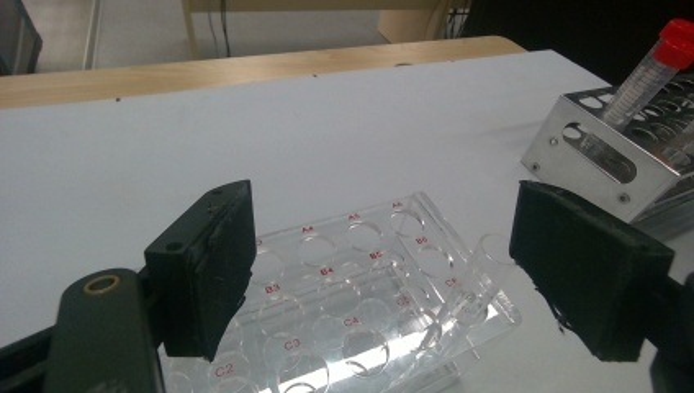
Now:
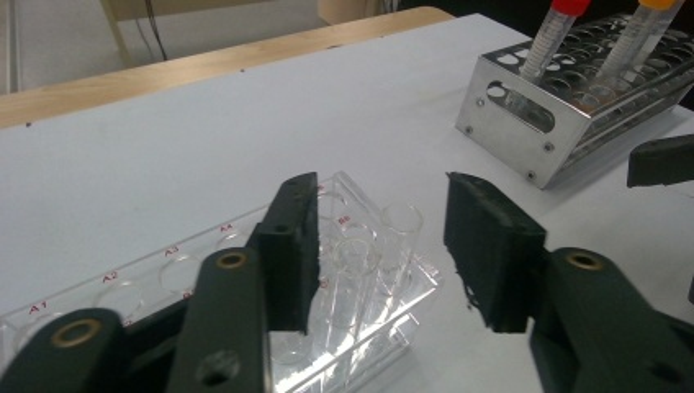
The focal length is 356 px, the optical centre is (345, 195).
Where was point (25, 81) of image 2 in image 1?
[100, 57]
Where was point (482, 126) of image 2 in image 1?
[550, 166]
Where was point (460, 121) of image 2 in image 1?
[527, 157]
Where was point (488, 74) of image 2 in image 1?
[568, 114]
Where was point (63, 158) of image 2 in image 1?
[144, 134]
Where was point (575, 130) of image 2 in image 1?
[659, 185]
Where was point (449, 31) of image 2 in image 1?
[520, 65]
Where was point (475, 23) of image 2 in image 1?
[548, 59]
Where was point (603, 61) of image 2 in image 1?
[691, 118]
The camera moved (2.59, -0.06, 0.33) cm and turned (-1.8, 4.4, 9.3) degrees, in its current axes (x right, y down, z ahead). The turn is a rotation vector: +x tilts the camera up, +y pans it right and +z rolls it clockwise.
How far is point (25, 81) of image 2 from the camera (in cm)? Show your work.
In image 1: (100, 57)
Lens distortion: small
Corrected for the turn = (100, 57) rotated by (1.8, -4.4, -9.3) degrees = (32, 82)
Parallax in x = 32 − 25 = 7 px, too small to triangulate
Depth ≈ 155.7 cm
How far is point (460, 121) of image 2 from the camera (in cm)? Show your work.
In image 1: (527, 157)
Lens distortion: small
Corrected for the turn = (527, 157) rotated by (1.8, -4.4, -9.3) degrees = (486, 121)
Parallax in x = 486 − 460 = 26 px
Pixels from centre = 486 − 345 = 141 px
Depth = (focal length × move right − pixels from centre × move ahead) / parallax = (356 × 2.59 − 141 × 0.33) / 26 = (922.04 − 46.53) / 26 = 875.51 / 26 = 33.7 cm
